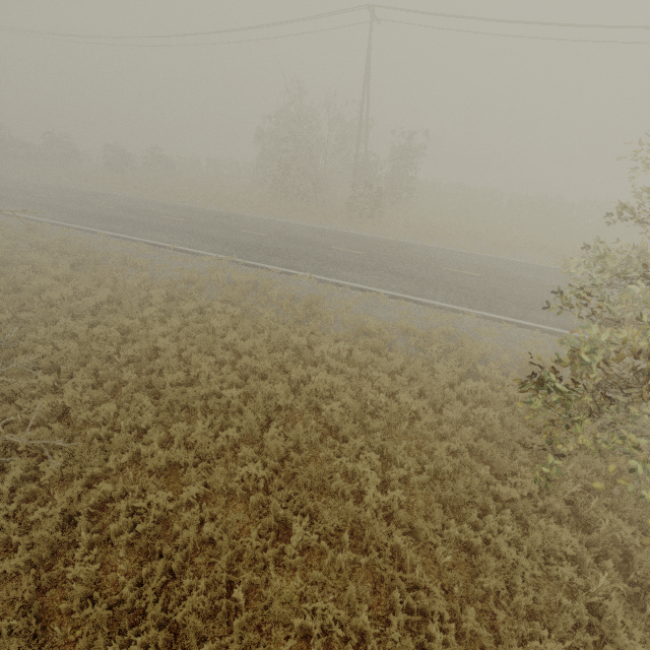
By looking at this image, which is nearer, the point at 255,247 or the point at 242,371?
the point at 242,371

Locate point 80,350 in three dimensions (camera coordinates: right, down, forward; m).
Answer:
(-7.19, 0.76, 9.56)

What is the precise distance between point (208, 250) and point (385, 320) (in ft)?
33.2

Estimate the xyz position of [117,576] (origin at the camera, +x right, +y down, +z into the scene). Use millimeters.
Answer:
(-3437, 4160, 5379)

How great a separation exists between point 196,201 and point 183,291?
614 inches

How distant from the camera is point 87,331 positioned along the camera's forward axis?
10.0 meters

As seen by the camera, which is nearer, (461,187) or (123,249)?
(123,249)

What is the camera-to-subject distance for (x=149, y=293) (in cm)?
1243

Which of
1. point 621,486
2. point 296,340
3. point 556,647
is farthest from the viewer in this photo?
point 296,340

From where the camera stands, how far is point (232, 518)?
241 inches

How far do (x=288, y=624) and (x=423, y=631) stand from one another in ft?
6.61

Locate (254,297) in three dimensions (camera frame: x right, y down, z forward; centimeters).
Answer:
(-287, -114, 1323)

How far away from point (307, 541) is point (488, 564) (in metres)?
3.05

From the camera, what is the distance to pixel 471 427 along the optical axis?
8367 millimetres

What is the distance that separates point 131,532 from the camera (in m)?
5.66

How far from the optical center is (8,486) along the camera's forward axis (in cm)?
606

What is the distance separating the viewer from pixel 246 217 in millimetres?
21953

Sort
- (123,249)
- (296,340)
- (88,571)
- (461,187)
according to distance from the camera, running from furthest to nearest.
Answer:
(461,187)
(123,249)
(296,340)
(88,571)

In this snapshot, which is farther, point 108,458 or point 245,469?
point 108,458

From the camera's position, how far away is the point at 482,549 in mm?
5520

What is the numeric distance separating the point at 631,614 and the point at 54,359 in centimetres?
1353

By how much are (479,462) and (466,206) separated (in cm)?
2607

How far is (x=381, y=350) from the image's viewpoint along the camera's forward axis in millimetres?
10469
